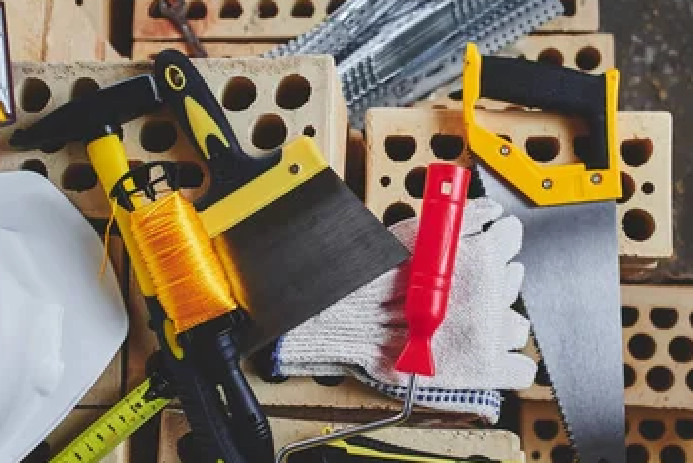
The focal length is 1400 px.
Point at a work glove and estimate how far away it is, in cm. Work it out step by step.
Pixel: (455, 342)
Edges: (275, 374), (519, 293)
Apparent size = √((519 − 275)² + (374 − 293)²) = 257 px
Actual size ≈ 16.7 cm
Distance from the camera = focal length × actual size ÷ apparent size = 1400 × 16.7 ÷ 257 = 91.0 cm
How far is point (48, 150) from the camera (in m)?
0.943
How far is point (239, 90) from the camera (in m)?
0.957
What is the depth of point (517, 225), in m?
0.921
